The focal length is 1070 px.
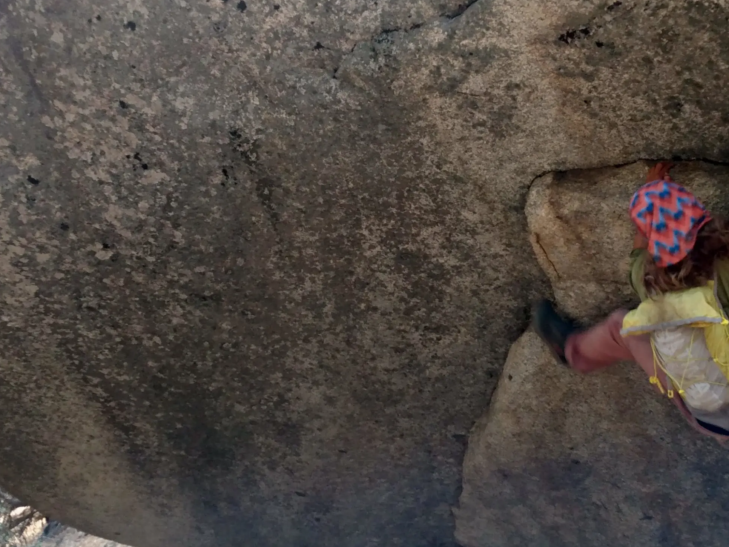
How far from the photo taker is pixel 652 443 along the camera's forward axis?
11.8ft

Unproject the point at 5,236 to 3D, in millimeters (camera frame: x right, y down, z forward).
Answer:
(-1193, -126, 3594)

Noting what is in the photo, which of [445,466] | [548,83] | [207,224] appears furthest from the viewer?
[445,466]

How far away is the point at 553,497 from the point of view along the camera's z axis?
3972 mm

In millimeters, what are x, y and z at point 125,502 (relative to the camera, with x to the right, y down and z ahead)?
(-988, 943, 4509)

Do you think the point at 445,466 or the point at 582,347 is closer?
the point at 582,347

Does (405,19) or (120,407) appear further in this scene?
(120,407)

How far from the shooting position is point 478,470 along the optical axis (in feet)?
13.4

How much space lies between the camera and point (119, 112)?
130 inches

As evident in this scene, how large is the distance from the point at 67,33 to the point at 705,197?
6.35 feet

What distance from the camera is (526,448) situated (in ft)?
12.7

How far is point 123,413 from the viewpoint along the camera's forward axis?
413 cm

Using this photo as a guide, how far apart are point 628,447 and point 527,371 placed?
44cm

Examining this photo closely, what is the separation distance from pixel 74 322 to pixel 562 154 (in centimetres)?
184

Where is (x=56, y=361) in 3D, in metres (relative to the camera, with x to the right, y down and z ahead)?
(-1.12, 0.32, 3.95)

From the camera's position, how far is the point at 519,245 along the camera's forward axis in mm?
3355

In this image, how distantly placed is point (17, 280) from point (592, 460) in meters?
2.10

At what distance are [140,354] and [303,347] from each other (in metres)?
0.60

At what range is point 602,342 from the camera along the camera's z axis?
10.7 ft

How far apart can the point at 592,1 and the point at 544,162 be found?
548 mm

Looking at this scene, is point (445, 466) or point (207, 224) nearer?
point (207, 224)

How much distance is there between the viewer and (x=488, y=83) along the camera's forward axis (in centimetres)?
297

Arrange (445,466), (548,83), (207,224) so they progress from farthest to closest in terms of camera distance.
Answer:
(445,466), (207,224), (548,83)
